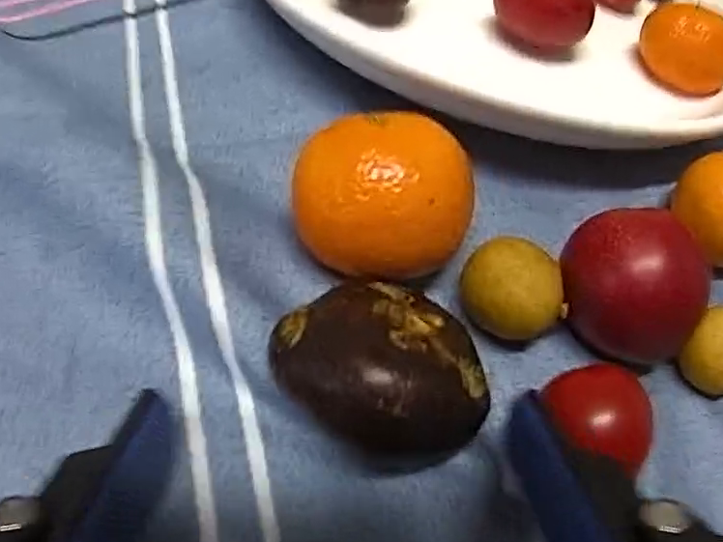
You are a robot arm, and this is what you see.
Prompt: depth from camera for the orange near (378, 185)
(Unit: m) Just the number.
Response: 0.133

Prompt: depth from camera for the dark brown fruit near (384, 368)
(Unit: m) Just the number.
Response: 0.113

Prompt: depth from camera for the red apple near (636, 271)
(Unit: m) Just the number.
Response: 0.129

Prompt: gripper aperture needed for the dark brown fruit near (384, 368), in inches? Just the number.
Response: 1.8

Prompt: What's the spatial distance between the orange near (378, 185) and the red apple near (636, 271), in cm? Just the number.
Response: 6.5

